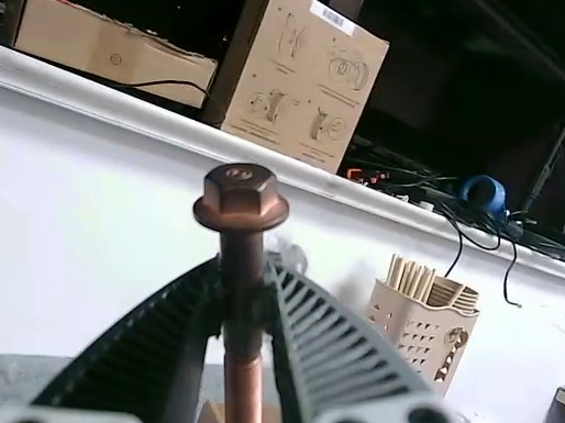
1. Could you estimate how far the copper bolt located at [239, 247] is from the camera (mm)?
116 millimetres
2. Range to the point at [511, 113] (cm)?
95.4 centimetres
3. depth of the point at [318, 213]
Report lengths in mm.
615 millimetres
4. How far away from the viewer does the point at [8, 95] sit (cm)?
39.7 centimetres
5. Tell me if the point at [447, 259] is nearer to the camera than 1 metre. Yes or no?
yes
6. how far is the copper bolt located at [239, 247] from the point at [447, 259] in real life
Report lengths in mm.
704 millimetres
